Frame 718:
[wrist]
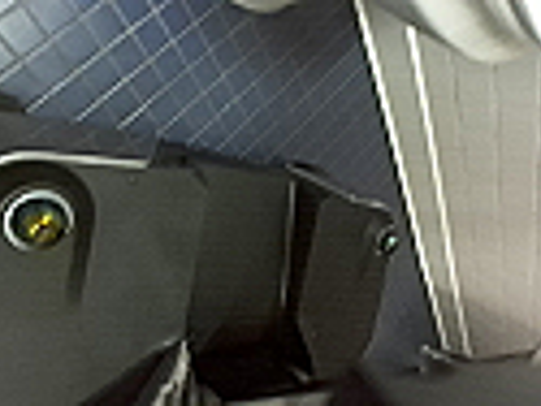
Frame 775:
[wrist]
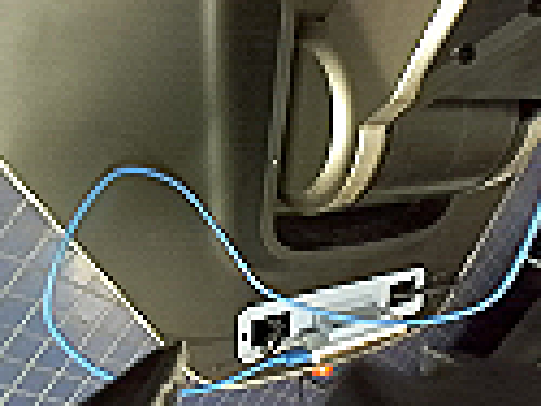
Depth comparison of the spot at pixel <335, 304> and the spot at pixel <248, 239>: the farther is the spot at pixel <335, 304>.
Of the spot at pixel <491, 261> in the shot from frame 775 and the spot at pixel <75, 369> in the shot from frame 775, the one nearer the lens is the spot at pixel <75, 369> in the shot from frame 775.
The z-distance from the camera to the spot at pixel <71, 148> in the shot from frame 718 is 320mm.
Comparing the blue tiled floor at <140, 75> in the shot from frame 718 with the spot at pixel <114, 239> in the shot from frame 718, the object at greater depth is the blue tiled floor at <140, 75> in the shot from frame 718.
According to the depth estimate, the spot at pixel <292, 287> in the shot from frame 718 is 576mm from the camera.
